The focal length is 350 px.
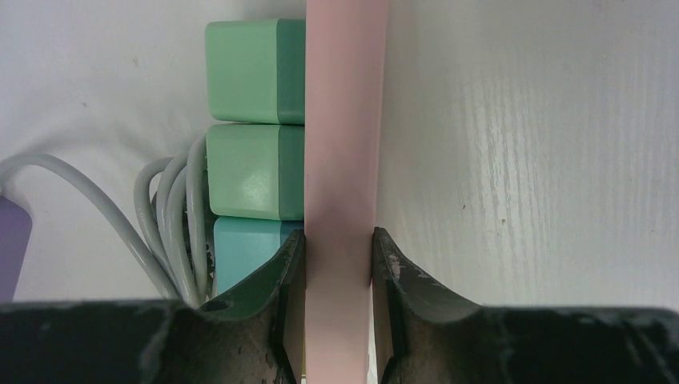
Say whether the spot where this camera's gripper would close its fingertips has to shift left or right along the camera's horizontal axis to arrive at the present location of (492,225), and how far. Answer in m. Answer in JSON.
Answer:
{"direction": "right", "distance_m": 0.076}

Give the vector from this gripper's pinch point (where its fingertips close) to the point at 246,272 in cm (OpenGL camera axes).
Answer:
(-4.2, -1.7, -0.4)

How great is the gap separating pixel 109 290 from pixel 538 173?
27.0cm

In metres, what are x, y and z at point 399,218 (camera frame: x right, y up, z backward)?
(0.028, -0.013, -0.181)

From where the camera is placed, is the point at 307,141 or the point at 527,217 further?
the point at 527,217

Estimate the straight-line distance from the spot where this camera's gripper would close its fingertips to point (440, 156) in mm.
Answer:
64

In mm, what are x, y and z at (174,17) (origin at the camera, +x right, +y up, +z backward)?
(-85, 87, -170)

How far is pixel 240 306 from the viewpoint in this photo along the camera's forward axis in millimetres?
72

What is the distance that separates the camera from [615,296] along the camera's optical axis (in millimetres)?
174

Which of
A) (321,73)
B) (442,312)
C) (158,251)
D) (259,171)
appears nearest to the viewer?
(442,312)

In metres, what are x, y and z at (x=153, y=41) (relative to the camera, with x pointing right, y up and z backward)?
(-0.098, 0.078, -0.175)

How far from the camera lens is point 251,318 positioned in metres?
0.060

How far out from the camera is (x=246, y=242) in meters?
0.150

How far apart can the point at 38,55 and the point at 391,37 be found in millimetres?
192

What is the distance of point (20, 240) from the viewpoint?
0.744 ft

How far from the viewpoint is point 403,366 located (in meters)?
0.069

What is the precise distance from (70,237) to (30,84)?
95 mm

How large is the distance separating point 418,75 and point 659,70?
0.322ft

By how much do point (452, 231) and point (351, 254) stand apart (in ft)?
0.233

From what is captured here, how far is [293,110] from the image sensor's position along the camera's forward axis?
0.449 feet

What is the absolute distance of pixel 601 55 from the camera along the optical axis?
0.144 meters

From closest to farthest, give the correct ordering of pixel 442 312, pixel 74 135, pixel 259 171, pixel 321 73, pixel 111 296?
pixel 442 312, pixel 321 73, pixel 259 171, pixel 74 135, pixel 111 296

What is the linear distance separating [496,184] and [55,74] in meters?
0.243

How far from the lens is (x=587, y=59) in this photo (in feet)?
0.478

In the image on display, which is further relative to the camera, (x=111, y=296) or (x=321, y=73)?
(x=111, y=296)

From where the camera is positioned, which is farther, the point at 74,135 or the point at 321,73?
the point at 74,135

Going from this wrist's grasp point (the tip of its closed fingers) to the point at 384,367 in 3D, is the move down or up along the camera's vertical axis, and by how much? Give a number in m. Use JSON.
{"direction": "down", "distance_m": 0.030}
